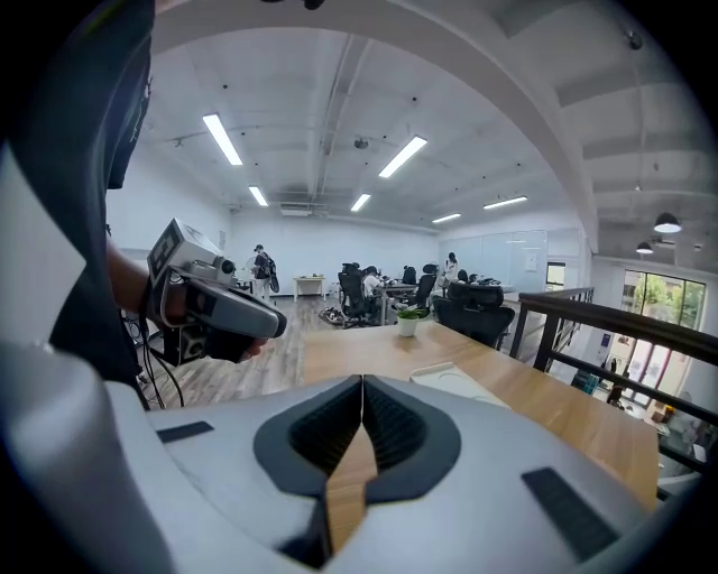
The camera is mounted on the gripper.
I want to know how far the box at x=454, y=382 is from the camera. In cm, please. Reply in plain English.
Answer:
Maybe 37cm.
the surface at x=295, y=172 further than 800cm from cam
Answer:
No
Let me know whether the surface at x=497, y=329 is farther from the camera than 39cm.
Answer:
Yes
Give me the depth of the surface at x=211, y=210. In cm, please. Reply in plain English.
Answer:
The depth is 342cm.
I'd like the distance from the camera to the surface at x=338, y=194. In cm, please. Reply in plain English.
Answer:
Its depth is about 500cm.
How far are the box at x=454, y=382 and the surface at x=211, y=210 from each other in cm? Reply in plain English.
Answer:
Straight line: 575cm.
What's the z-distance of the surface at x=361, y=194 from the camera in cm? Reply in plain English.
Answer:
The camera is 380cm from the surface at x=361, y=194.
